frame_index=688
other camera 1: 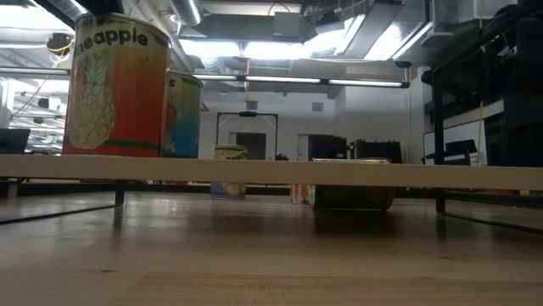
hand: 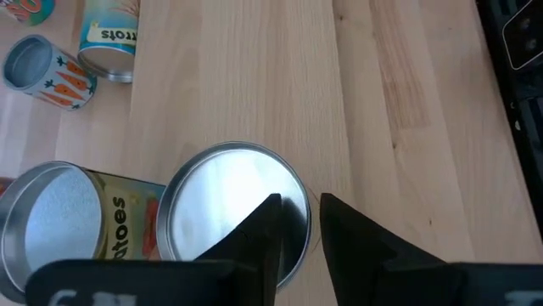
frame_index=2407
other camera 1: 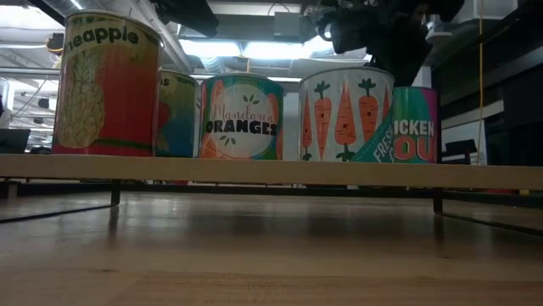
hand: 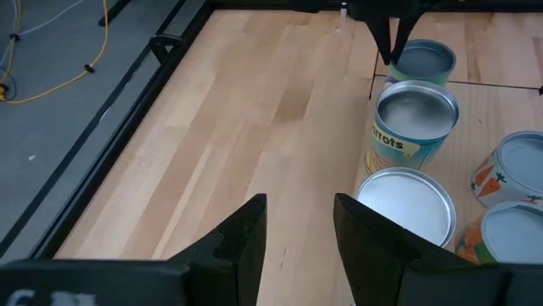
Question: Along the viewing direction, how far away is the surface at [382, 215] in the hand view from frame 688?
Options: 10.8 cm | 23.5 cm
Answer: 23.5 cm

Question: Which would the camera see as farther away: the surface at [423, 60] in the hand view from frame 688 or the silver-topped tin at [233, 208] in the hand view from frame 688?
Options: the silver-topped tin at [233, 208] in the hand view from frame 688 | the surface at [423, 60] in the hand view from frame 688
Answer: the surface at [423, 60] in the hand view from frame 688

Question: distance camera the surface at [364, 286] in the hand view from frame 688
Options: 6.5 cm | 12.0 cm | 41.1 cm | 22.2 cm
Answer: 6.5 cm

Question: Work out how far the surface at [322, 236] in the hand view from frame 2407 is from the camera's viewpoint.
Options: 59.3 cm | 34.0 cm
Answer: 34.0 cm

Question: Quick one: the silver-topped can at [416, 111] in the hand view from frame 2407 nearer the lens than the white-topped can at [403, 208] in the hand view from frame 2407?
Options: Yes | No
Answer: No

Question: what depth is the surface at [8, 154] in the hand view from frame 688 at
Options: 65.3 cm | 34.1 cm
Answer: 34.1 cm

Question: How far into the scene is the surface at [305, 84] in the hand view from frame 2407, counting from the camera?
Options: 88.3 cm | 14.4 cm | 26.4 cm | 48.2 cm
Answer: 48.2 cm

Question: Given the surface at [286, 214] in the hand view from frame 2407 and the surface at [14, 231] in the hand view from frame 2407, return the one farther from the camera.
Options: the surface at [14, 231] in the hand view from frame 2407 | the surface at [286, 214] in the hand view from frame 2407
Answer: the surface at [14, 231] in the hand view from frame 2407

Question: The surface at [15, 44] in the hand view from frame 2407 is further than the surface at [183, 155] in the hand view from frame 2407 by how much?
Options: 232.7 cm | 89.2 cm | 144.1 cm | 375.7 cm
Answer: 232.7 cm

